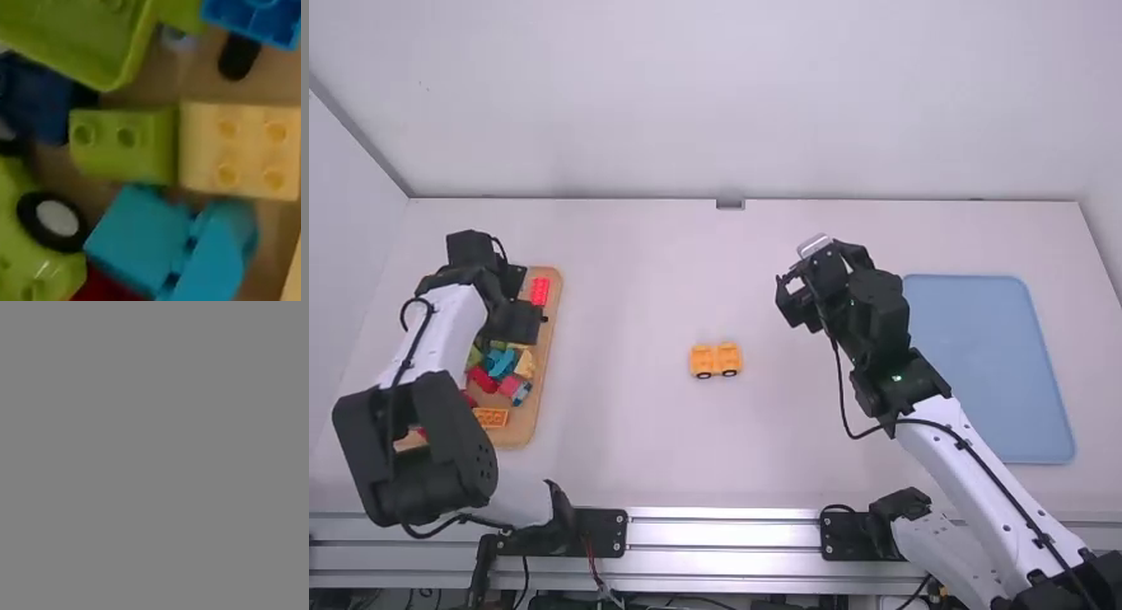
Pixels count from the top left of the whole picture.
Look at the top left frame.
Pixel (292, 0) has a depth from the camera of 0.15 m.
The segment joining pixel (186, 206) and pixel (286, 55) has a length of 0.07 m.
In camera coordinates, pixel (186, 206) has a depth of 0.20 m.
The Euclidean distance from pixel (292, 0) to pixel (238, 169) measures 0.06 m.
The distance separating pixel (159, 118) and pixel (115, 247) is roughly 0.05 m.
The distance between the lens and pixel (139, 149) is 0.18 m.
